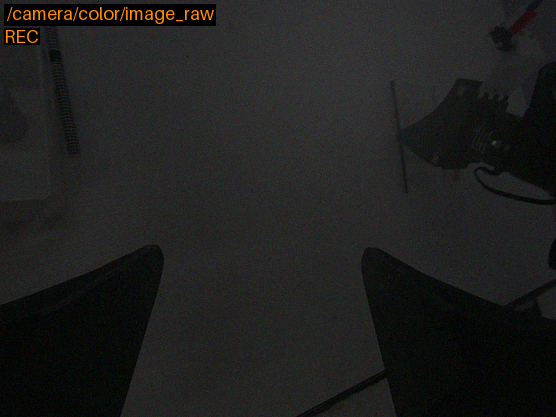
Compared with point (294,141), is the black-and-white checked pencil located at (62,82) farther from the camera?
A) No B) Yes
A
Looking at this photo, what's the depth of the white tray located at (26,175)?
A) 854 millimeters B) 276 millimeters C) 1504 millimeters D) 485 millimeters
B
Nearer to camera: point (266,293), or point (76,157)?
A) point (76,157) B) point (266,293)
A
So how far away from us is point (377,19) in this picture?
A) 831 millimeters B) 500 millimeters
B
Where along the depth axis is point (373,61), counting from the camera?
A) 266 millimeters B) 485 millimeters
B
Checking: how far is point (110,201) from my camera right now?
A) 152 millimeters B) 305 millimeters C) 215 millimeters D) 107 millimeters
B
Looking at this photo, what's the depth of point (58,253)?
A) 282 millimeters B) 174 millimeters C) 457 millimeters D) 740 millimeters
A
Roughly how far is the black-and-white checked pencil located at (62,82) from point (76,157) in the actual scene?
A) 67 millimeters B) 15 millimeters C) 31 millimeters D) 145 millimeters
A
